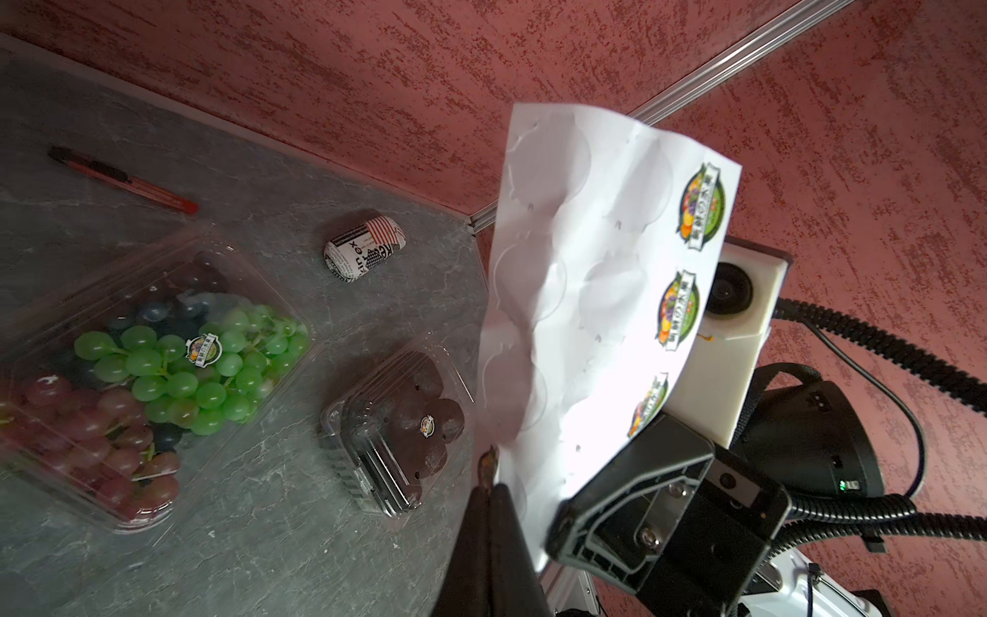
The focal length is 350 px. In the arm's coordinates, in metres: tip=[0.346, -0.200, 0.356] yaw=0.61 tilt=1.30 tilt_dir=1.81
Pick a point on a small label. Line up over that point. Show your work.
Small label: at (203, 350)
Where the gripper would land: (125, 555)
Gap right in the image ~ -0.033 m (measured in the arm's xy plane; from this camera angle, the point appears right of the landing spot)
Gap up in the image ~ 0.117 m
Image right, in the arm's axes = (cos(yaw), sin(yaw)) = (cos(0.61), sin(0.61)) = (0.820, 0.573)
Image up, in the arm's axes = (-sin(yaw), cos(yaw)) = (-0.573, 0.820)
Move = gap right * image right + gap up * image up = -0.033 * (0.820, 0.573) + 0.117 * (-0.573, 0.820) = (-0.094, 0.077) m
New position = tip + move = (0.346, -0.200) + (-0.094, 0.077) = (0.252, -0.123) m
Distance to move = sqrt((-0.094)**2 + 0.077**2) = 0.122 m
Lined up already (within 0.02 m)? 0.122 >= 0.02, so no
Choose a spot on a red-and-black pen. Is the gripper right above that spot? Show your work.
Red-and-black pen: at (97, 170)
Where the gripper would land: (125, 555)
Gap right in the image ~ -0.155 m
Gap up in the image ~ 0.263 m
Image right, in the arm's axes = (cos(yaw), sin(yaw)) = (cos(0.61), sin(0.61)) = (0.820, 0.573)
Image up, in the arm's axes = (-sin(yaw), cos(yaw)) = (-0.573, 0.820)
Move = gap right * image right + gap up * image up = -0.155 * (0.820, 0.573) + 0.263 * (-0.573, 0.820) = (-0.278, 0.127) m
New position = tip + move = (0.346, -0.200) + (-0.278, 0.127) = (0.068, -0.073) m
Distance to move = sqrt((-0.278)**2 + 0.127**2) = 0.306 m
Lined up (within 0.02 m)? 0.306 >= 0.02, so no
